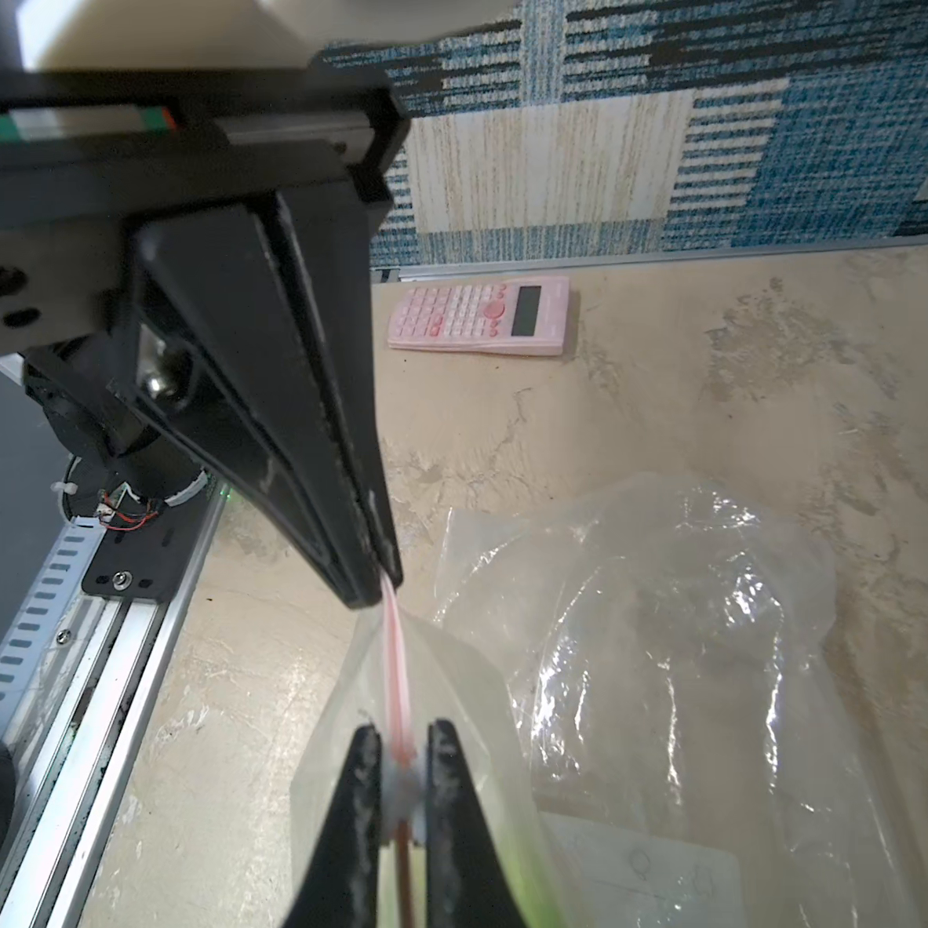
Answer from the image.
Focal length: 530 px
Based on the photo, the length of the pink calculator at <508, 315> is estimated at 0.154 m.
